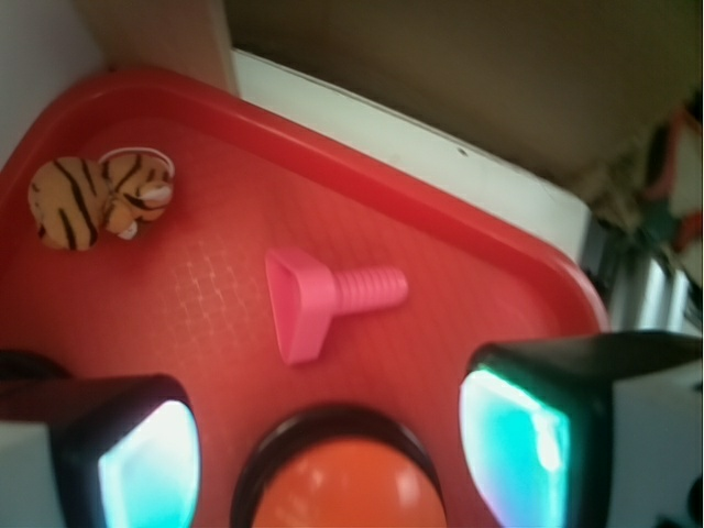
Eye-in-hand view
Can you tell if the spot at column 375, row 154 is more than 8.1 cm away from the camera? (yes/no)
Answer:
yes
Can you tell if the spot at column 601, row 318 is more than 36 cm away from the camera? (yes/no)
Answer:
no
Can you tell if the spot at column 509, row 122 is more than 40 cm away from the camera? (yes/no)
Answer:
no
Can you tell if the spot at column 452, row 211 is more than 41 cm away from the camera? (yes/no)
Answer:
no
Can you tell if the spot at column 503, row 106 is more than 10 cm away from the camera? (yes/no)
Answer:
yes
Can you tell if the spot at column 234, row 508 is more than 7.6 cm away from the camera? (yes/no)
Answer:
yes
